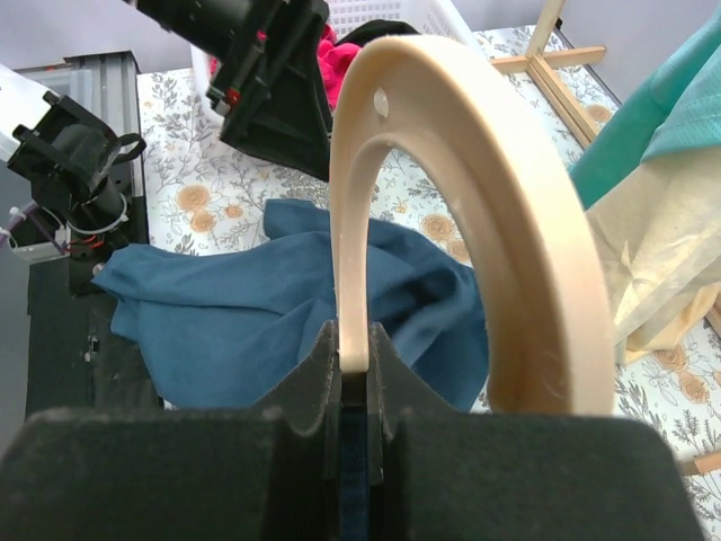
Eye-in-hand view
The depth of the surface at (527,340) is 7.1 cm.
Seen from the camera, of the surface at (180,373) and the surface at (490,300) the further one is the surface at (180,373).
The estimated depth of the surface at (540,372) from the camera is 7.0 cm.
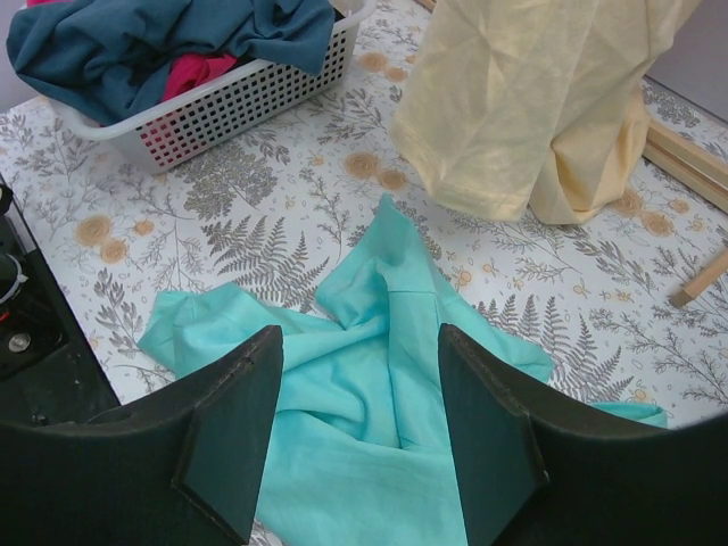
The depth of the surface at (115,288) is 44.9 cm.
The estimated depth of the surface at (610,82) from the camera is 29.6 cm.
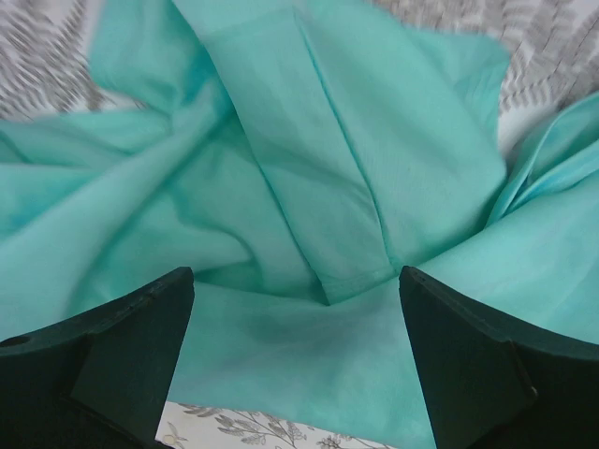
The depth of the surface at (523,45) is 20.2 cm.
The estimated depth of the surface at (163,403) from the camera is 11.6 cm.
